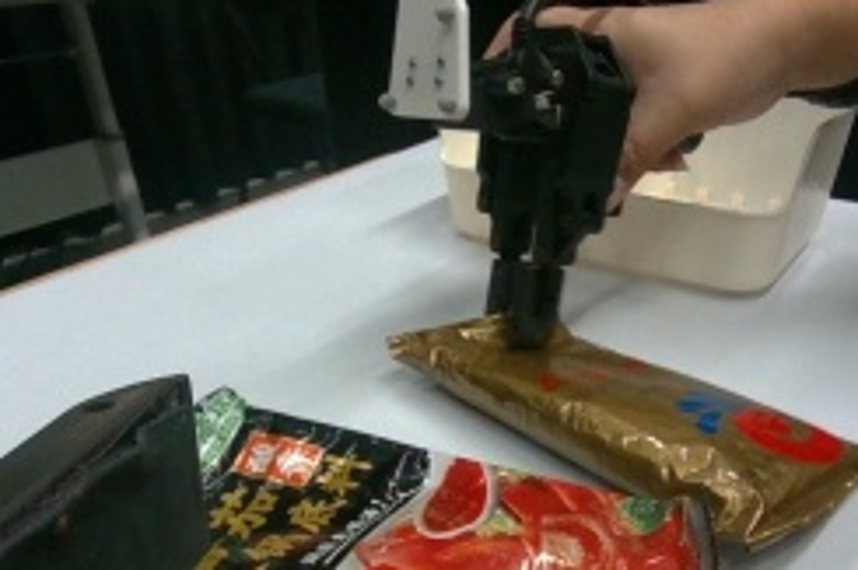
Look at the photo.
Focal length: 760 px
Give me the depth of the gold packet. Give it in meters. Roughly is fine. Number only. 0.28
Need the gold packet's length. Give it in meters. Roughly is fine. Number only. 0.20
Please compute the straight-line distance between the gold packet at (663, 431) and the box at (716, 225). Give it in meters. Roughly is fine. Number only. 0.17
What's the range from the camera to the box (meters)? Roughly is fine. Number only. 0.40
